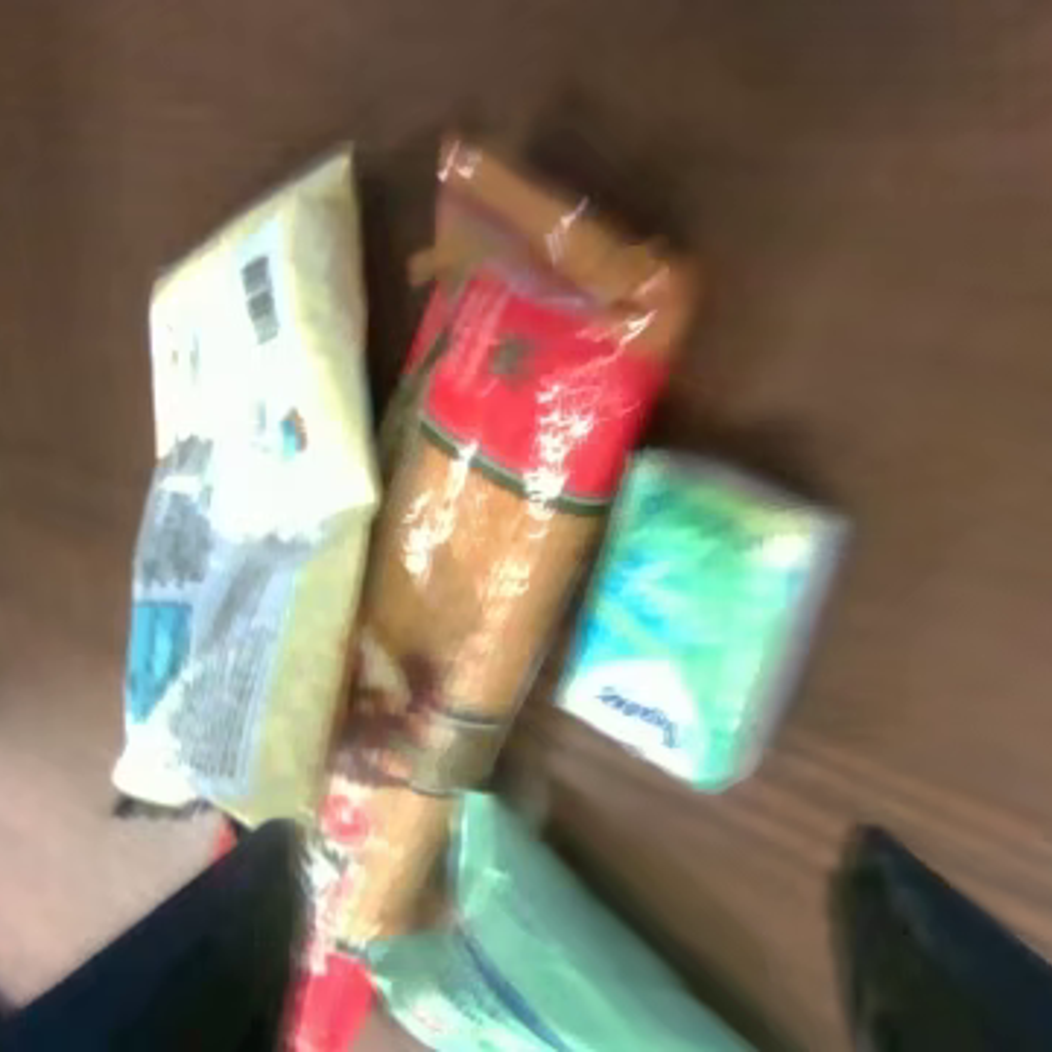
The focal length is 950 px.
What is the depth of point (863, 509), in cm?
23.6
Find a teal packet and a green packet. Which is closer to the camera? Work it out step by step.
Teal packet: pixel (723, 550), depth ≈ 22.5 cm
Green packet: pixel (533, 977), depth ≈ 26.5 cm
Depths: 22.5 < 26.5
Closer to the camera: teal packet
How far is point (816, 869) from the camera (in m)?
0.251
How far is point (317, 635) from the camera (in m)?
0.271
